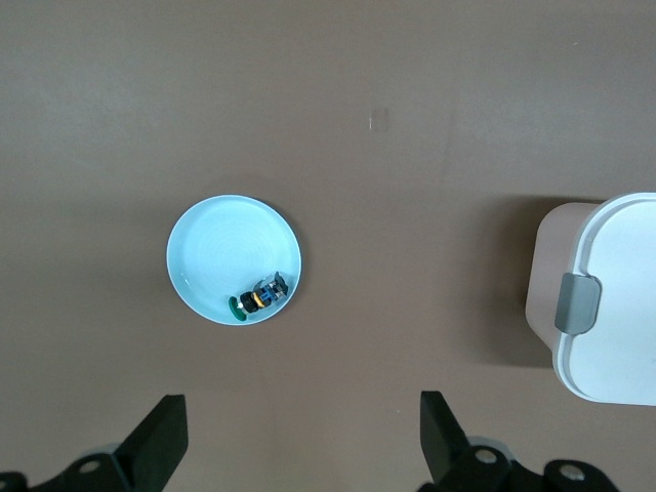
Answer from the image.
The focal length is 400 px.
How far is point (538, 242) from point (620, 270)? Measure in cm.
Roughly 14.0 centimetres
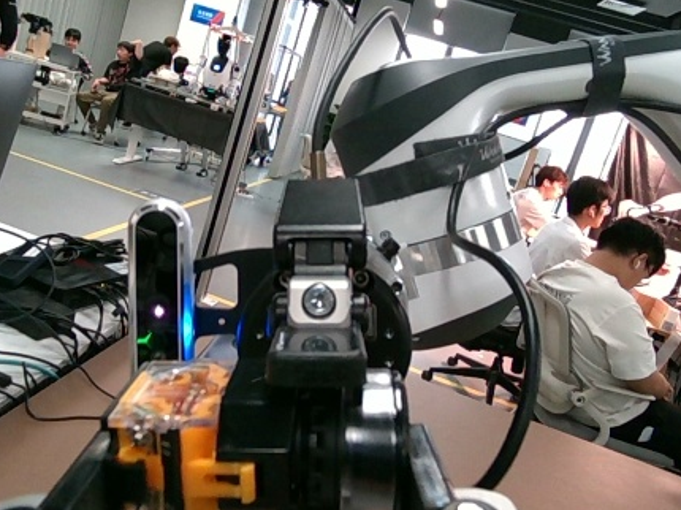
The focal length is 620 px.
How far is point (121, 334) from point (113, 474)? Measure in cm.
Roughly 105.0 centimetres
